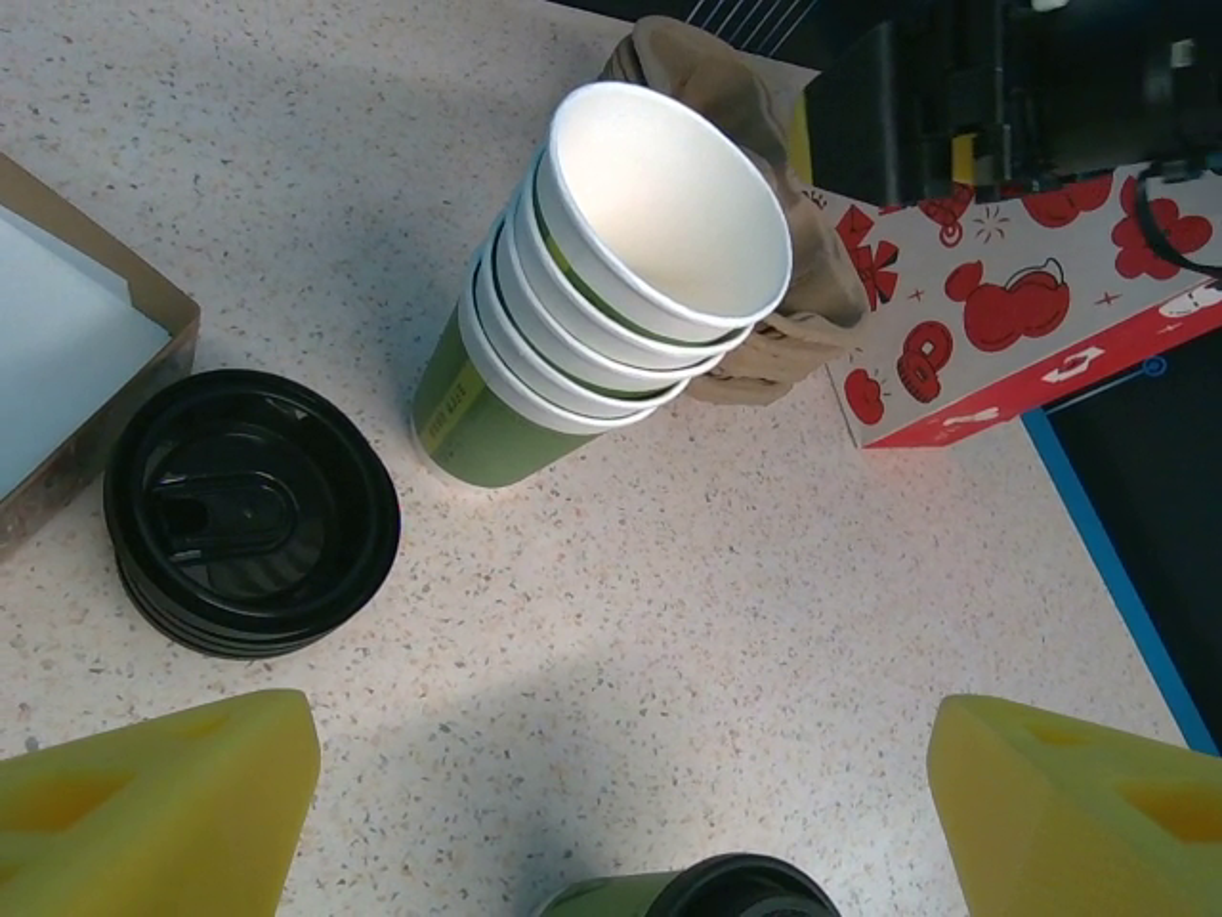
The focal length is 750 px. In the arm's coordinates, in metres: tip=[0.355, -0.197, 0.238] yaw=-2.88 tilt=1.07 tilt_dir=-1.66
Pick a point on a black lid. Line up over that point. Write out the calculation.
Black lid: pixel (252, 507)
Where the gripper would land: (286, 808)
Gap right in the picture ≈ -0.038 m
Gap up in the picture ≈ 0.089 m
Picture right, in the arm's axes = (cos(yaw), sin(yaw)) = (cos(-2.88), sin(-2.88)) = (-0.966, -0.259)
Picture up, in the arm's axes = (-sin(yaw), cos(yaw)) = (0.259, -0.966)
Move = gap right × picture right + gap up × picture up = -0.038 × (-0.966, -0.259) + 0.089 × (0.259, -0.966) = (0.060, -0.076) m
Goal = tip + move = (0.355, -0.197) + (0.060, -0.076) = (0.415, -0.273) m
Distance to move = √(0.060² + (-0.076)²) = 0.097 m
Lined up before the move (within 0.02 m)? 0.097 ≥ 0.02, so no
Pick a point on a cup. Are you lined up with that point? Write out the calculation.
Cup: pixel (659, 220)
Where the gripper would land: (286, 808)
Gap right in the picture ≈ 0.060 m
Gap up in the picture ≈ 0.185 m
Picture right, in the arm's axes = (cos(yaw), sin(yaw)) = (cos(-2.88), sin(-2.88)) = (-0.966, -0.259)
Picture up, in the arm's axes = (-sin(yaw), cos(yaw)) = (0.259, -0.966)
Move = gap right × picture right + gap up × picture up = 0.060 × (-0.966, -0.259) + 0.185 × (0.259, -0.966) = (-0.010, -0.194) m
Goal = tip + move = (0.355, -0.197) + (-0.010, -0.194) = (0.345, -0.391) m
Distance to move = √((-0.010)² + (-0.194)²) = 0.194 m
Lined up (within 0.02 m)? 0.194 ≥ 0.02, so no
